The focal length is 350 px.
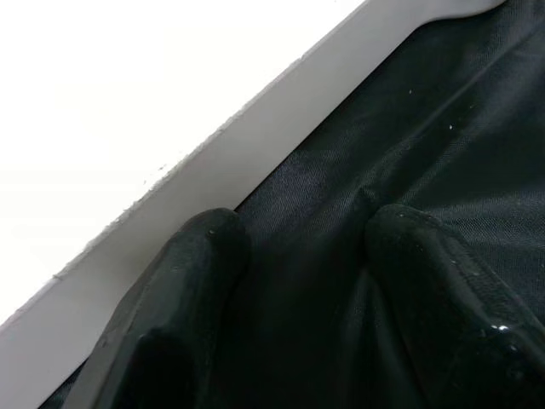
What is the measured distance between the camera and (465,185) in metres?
0.108

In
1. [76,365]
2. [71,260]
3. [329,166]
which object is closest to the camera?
[71,260]

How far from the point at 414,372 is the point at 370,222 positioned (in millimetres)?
38

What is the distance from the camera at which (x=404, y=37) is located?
12.5 centimetres

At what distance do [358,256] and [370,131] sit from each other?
0.143 feet

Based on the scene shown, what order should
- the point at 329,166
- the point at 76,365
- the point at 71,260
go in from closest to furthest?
the point at 71,260
the point at 76,365
the point at 329,166

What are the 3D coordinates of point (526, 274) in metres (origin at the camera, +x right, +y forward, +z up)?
(0.067, 0.091, -0.019)

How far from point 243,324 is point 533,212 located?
0.291 ft

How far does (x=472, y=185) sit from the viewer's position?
0.352 ft

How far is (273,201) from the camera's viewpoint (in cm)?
10.9

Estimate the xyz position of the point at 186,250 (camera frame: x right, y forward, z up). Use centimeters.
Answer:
(-1.7, 6.9, -0.9)

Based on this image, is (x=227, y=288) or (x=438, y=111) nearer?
(x=227, y=288)

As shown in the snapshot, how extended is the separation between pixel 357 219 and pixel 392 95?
0.050 meters

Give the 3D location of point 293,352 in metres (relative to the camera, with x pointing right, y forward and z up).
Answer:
(0.005, 0.092, -0.039)

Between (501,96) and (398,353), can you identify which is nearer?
(398,353)

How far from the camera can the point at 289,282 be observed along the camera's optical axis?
99 millimetres

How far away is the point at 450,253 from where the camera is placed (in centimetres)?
6.5

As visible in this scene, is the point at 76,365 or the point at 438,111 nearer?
the point at 76,365

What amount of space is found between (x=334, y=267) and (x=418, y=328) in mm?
33

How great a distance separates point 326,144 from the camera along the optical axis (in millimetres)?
115

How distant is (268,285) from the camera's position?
9.9 cm

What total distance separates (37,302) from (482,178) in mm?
121

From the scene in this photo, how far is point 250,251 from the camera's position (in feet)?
0.330
